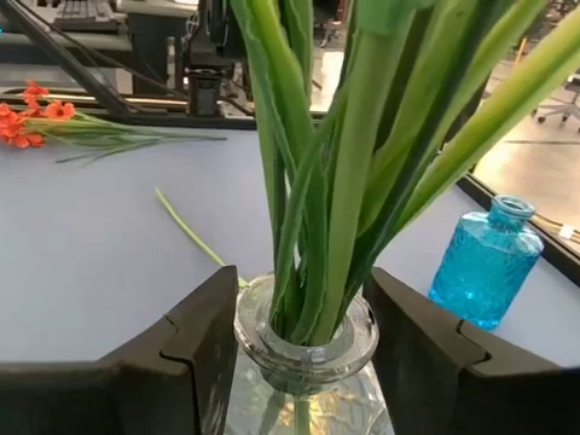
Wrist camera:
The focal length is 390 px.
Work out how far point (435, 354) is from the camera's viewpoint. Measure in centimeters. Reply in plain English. Point (435, 354) has a depth from the camera of 7.0 cm.
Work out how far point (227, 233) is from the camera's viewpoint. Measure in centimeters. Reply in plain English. Point (227, 233) has a depth from the camera of 42.5 cm.
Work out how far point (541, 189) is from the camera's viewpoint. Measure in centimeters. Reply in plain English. Point (541, 189) has a depth from the camera of 315.0 cm.
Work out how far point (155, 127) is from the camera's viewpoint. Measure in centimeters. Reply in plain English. Point (155, 127) has a depth from the camera of 64.7 cm.
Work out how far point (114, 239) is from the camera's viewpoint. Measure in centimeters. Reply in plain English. Point (114, 239) has a depth from the camera of 38.7 cm.
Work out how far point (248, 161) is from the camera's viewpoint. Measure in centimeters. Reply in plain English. Point (248, 161) has a depth from the camera of 59.6 cm.
